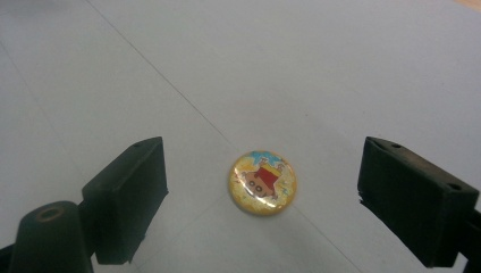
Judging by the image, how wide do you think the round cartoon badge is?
4.4 cm
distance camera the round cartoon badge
15.9 cm
